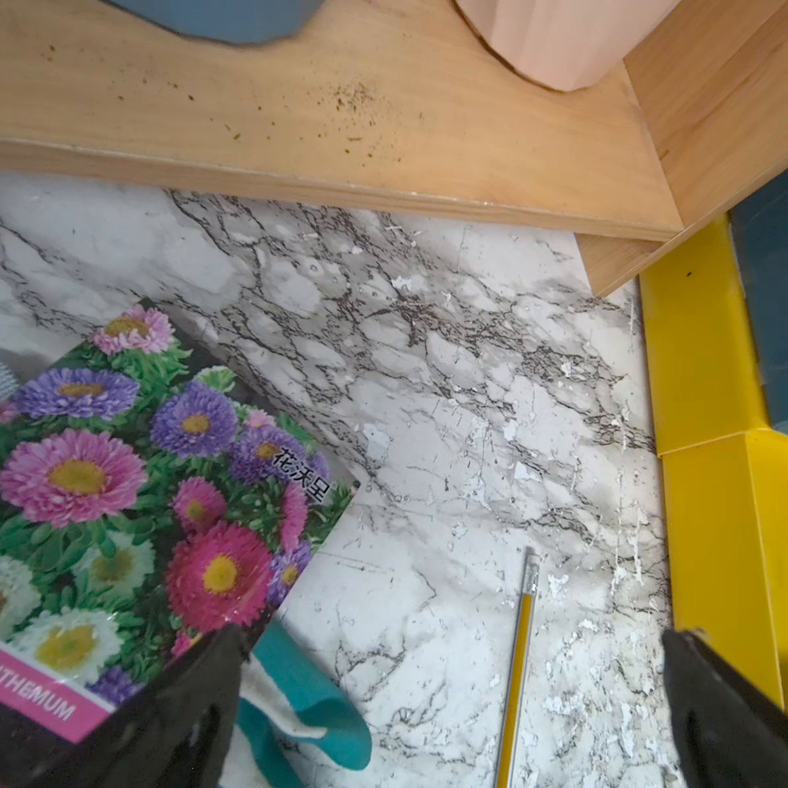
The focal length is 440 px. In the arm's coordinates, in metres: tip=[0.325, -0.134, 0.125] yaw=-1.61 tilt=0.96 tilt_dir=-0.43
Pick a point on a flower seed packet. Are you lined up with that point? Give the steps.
Flower seed packet: pixel (121, 518)
Going straight down, the gripper lands at: (324, 627)
Offset right in the image ≈ -0.076 m
Offset up in the image ≈ 0.034 m
Image right, in the arm's axes = (cos(yaw), sin(yaw)) = (cos(-1.61), sin(-1.61)) = (-0.039, -0.999)
Image up, in the arm's axes = (-sin(yaw), cos(yaw)) = (0.999, -0.039)
Move = offset right · image right + offset up · image up = -0.076 · (-0.039, -0.999) + 0.034 · (0.999, -0.039) = (0.037, 0.075) m
Goal = tip + move = (0.325, -0.134) + (0.037, 0.075) = (0.362, -0.059) m
Length of the move = √(0.037² + 0.075²) = 0.084 m
Lined up (within 0.02 m)? 0.084 ≥ 0.02, so no
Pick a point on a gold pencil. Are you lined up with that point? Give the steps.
Gold pencil: pixel (532, 559)
Going straight down, the gripper lands at: (324, 627)
Offset right in the image ≈ 0.107 m
Offset up in the image ≈ 0.028 m
Image right, in the arm's axes = (cos(yaw), sin(yaw)) = (cos(-1.61), sin(-1.61)) = (-0.039, -0.999)
Image up, in the arm's axes = (-sin(yaw), cos(yaw)) = (0.999, -0.039)
Move = offset right · image right + offset up · image up = 0.107 · (-0.039, -0.999) + 0.028 · (0.999, -0.039) = (0.024, -0.108) m
Goal = tip + move = (0.325, -0.134) + (0.024, -0.108) = (0.349, -0.242) m
Length of the move = √(0.024² + (-0.108)²) = 0.111 m
Lined up (within 0.02 m)? 0.111 ≥ 0.02, so no
